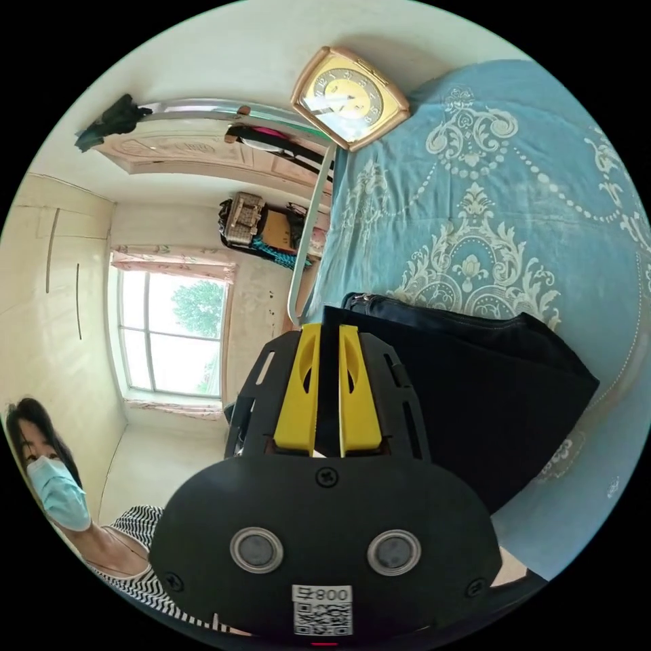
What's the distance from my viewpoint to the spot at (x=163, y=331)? 299.2 centimeters.
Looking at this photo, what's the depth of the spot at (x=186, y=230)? 236.7 centimeters.
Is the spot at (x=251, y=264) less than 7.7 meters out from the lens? Yes.
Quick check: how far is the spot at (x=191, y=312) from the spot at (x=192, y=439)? 292.1 centimeters.
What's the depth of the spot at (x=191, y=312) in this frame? 310.6 centimeters.
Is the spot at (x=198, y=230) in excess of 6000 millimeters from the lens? No.
